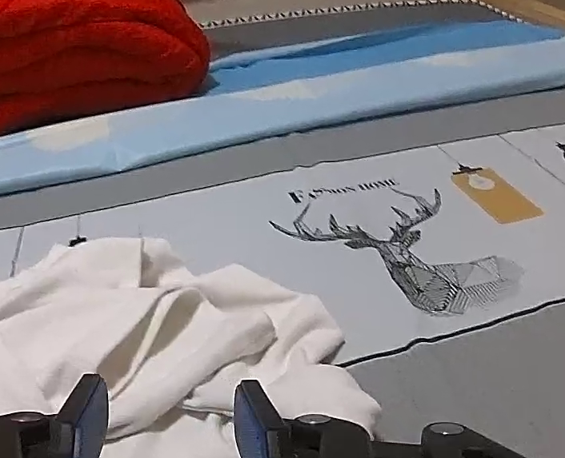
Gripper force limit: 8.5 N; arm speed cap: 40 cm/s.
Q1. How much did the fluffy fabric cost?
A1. I can't tell its price from a photo.

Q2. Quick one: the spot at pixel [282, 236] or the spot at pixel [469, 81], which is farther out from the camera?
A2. the spot at pixel [469, 81]

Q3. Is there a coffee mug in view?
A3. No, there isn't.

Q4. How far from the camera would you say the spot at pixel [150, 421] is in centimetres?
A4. approximately 37.8cm

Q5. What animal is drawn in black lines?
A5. A deer with antlers.

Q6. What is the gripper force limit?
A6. 8.5 N.

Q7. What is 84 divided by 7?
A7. 12.

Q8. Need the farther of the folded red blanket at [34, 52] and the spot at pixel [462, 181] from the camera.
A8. the folded red blanket at [34, 52]

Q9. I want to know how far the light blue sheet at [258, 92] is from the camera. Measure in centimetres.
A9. approximately 91.7cm

